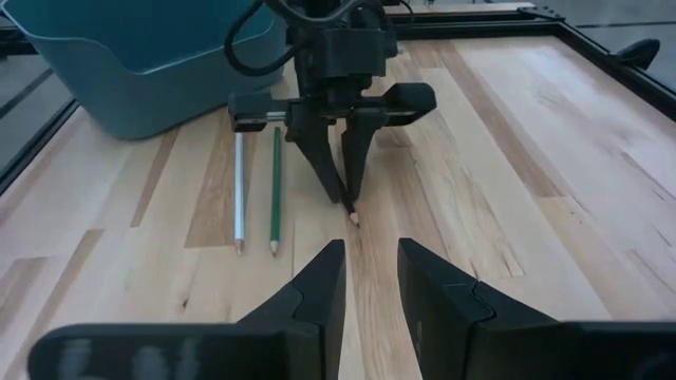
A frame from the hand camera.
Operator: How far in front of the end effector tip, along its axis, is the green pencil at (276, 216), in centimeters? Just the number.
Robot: 17.4
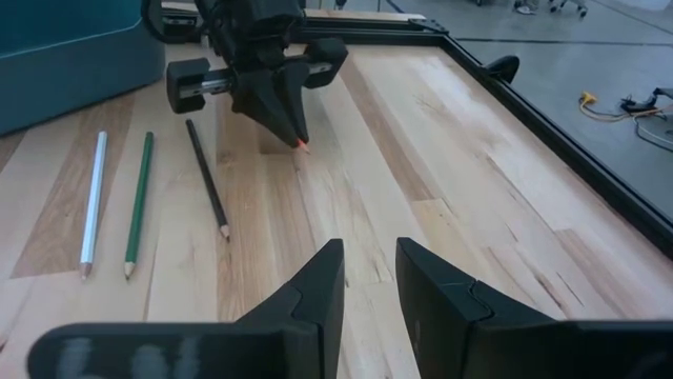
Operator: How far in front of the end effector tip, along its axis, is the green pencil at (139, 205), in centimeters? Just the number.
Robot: 16.6
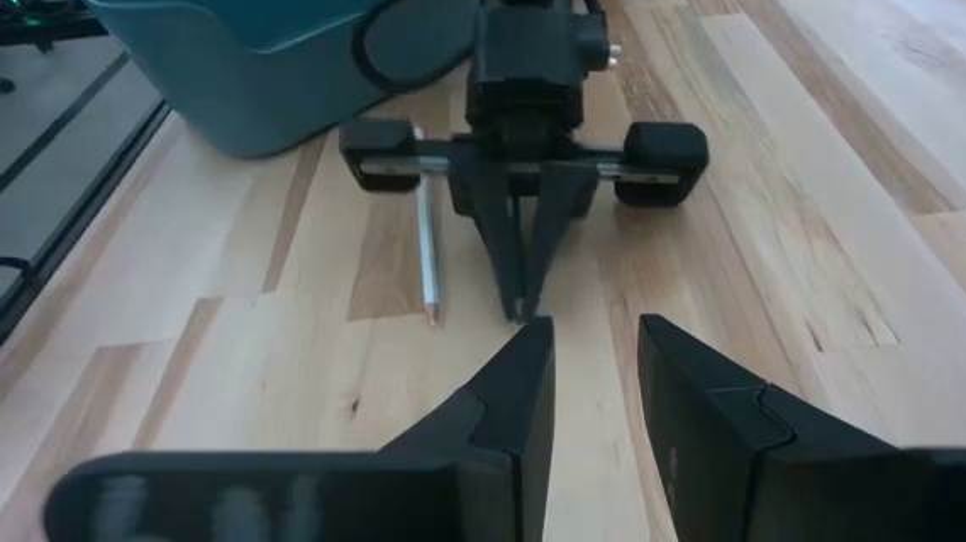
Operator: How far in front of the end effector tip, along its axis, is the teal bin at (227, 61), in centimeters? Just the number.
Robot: 24.7
